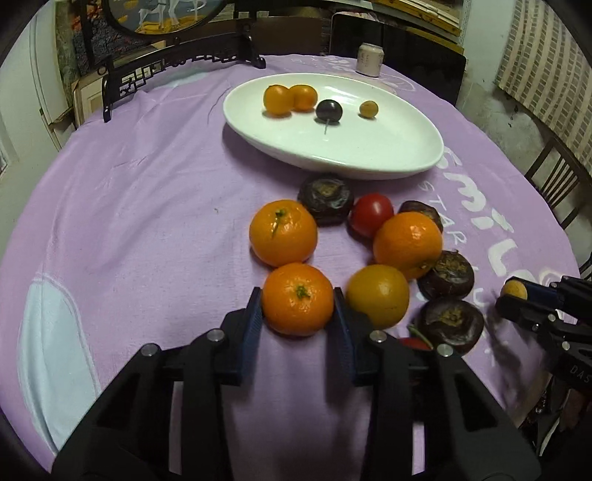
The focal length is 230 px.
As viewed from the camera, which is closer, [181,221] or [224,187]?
[181,221]

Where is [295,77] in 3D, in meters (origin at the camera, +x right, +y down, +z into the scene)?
(0.000, -0.242, 0.289)

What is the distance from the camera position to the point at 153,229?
0.482ft

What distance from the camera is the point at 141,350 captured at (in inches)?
2.41

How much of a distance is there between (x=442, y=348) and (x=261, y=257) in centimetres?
10.3

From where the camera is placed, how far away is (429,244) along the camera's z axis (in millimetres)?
114

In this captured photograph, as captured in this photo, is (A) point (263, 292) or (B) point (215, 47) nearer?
(A) point (263, 292)

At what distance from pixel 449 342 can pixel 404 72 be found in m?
2.056

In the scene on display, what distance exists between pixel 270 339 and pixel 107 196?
0.203 metres

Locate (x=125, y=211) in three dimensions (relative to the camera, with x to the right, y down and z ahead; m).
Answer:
(-0.146, -0.021, 0.155)

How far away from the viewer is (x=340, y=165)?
153 millimetres

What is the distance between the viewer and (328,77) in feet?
0.975

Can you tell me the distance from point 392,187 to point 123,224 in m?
0.238

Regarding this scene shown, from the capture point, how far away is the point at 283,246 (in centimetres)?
12.0

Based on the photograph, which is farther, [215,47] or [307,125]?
[215,47]

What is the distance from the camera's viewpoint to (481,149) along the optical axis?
10.99 inches

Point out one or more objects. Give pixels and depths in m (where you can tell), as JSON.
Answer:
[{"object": "pale can", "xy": [370, 59], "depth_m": 0.416}, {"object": "white oval plate", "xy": [370, 167], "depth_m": 0.152}, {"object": "black carved stand", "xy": [202, 48]}, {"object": "wooden chair", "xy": [551, 178]}]

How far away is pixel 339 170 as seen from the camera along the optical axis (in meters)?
0.160
